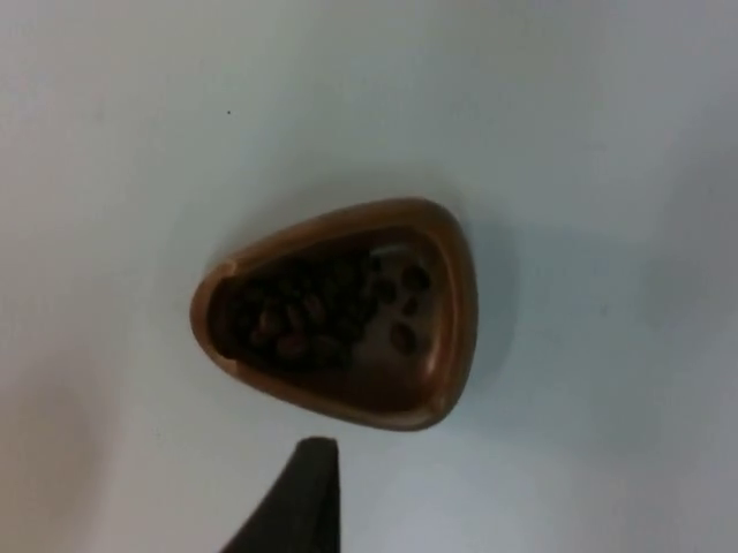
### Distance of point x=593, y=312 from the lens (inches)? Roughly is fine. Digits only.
10

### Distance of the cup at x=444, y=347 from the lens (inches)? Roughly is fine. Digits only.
9

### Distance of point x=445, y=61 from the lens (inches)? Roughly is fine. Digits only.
10

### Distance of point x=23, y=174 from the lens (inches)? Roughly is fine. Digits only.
10

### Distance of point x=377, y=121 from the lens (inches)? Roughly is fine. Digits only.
10

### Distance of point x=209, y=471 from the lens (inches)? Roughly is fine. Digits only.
10

